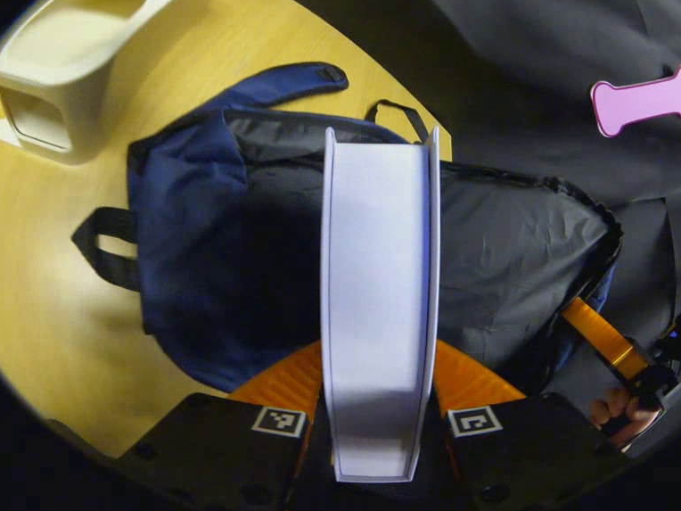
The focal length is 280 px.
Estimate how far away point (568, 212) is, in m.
0.21
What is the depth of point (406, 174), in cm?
10.2
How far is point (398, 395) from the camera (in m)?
0.09
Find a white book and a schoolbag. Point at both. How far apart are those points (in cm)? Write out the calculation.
White book: pixel (380, 298), depth ≈ 9.7 cm
Schoolbag: pixel (204, 253), depth ≈ 17.6 cm
Offset across the image ≈ 12.8 cm
Depth offset = 17.6 - 9.7 = 7.9 cm
Straight-line distance = sqrt(offset across the image^2 + depth offset^2) = sqrt(12.8^2 + 7.9^2) = 15.0 cm
